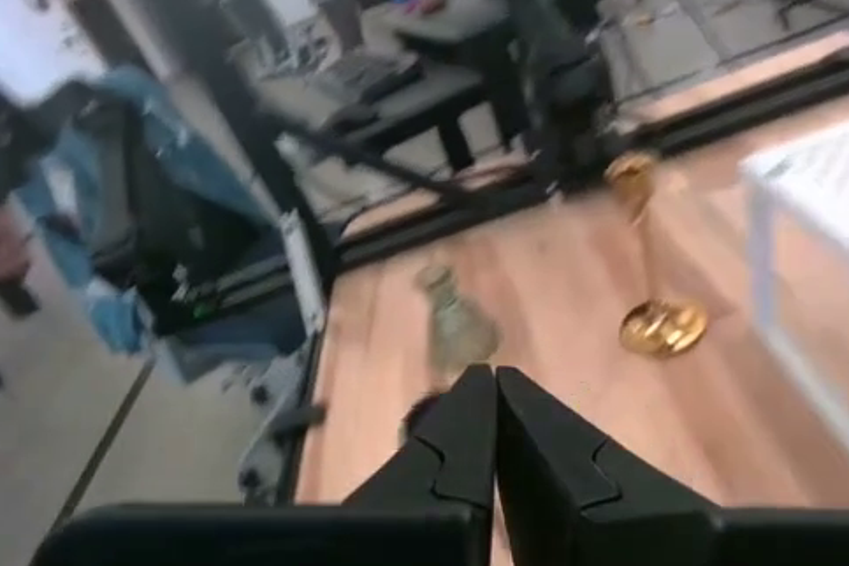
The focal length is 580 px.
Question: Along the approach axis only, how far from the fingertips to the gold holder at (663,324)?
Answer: About 35.0 centimeters along the axis.

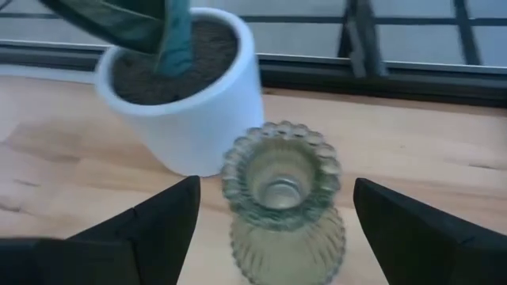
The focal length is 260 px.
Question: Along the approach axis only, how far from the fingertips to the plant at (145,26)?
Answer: About 2.1 centimeters along the axis.

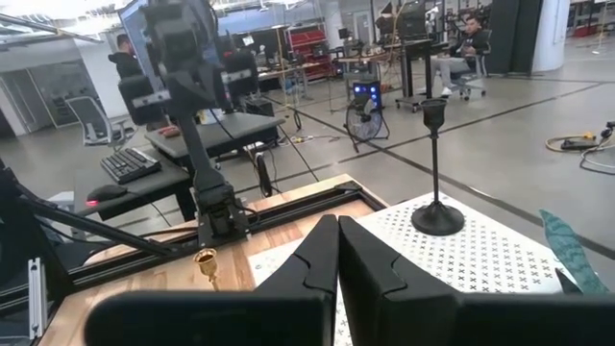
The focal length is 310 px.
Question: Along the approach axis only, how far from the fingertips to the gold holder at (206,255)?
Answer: About 29.2 centimeters along the axis.

